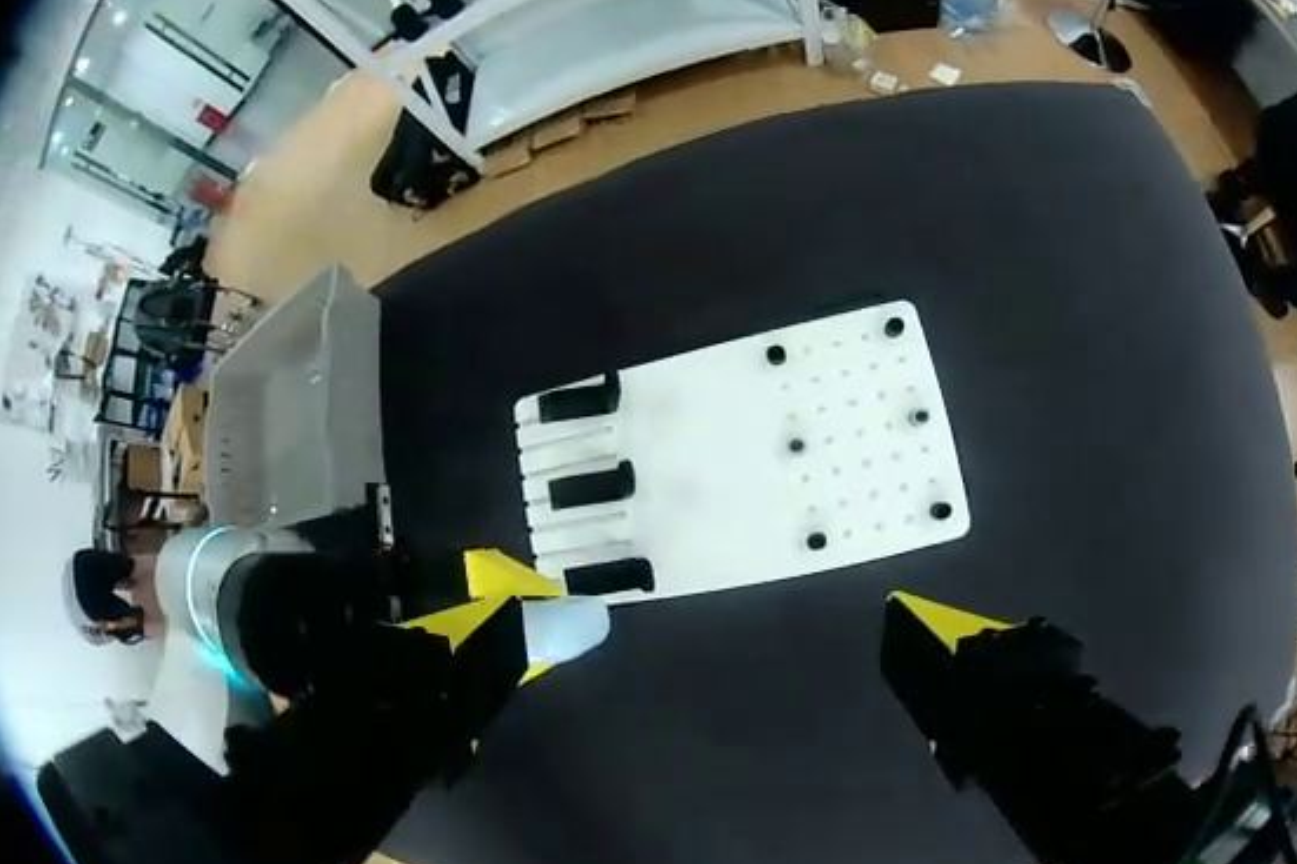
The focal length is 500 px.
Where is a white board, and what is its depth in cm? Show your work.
Location: (749, 457)
Opposite edges: (707, 348), (764, 583)
Apparent span = √((764 − 707)² + (583 − 348)²) = 242 px
Real span ≈ 15.9 cm
Distance from the camera = focal length × real span ÷ apparent span = 500 × 15.9 ÷ 242 = 32.9 cm
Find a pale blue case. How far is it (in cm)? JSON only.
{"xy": [566, 629], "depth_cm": 16.4}
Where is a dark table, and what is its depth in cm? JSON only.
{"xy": [1079, 351], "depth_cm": 28.6}
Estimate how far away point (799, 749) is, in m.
0.286
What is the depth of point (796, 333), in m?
0.323
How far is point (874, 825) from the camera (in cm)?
26.4
